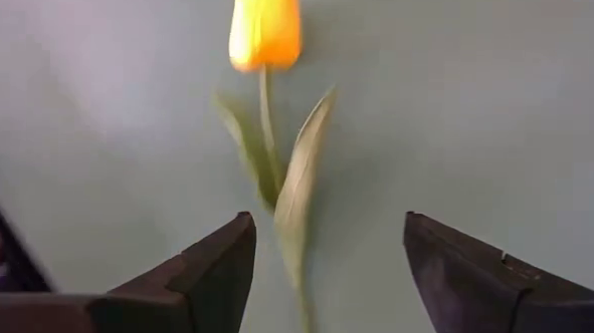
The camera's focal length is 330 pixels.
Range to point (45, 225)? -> 217mm
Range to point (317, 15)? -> 172mm
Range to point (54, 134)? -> 214mm
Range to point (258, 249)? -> 186mm
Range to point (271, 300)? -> 187mm
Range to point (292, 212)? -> 170mm
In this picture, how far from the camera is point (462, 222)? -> 165mm
